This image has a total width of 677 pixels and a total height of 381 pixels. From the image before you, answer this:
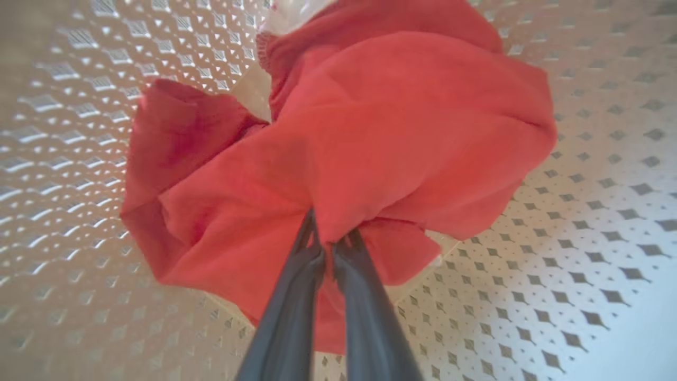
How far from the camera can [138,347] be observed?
15.3cm

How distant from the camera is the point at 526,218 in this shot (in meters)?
0.157

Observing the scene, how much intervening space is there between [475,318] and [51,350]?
223 mm

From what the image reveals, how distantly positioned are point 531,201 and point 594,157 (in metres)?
0.043

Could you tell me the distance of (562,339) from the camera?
0.373 ft

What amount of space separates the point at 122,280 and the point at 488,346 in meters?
0.221

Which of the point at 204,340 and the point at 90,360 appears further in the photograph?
the point at 204,340

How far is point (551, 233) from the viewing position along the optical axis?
0.141 meters

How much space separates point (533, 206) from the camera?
0.509 ft

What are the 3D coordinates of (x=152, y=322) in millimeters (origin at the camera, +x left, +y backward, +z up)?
(122, -169, -93)

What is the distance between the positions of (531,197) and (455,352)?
103mm

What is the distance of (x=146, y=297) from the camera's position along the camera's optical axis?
0.565ft

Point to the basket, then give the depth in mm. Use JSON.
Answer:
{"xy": [582, 211], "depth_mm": 130}

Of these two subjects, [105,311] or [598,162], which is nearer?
[598,162]

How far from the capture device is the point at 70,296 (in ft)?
0.426

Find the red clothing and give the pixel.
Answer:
[381,133]

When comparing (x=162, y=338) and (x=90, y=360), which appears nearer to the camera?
(x=90, y=360)

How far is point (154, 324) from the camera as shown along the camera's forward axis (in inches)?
6.66

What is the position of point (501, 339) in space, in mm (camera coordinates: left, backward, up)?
(-87, -134, -83)
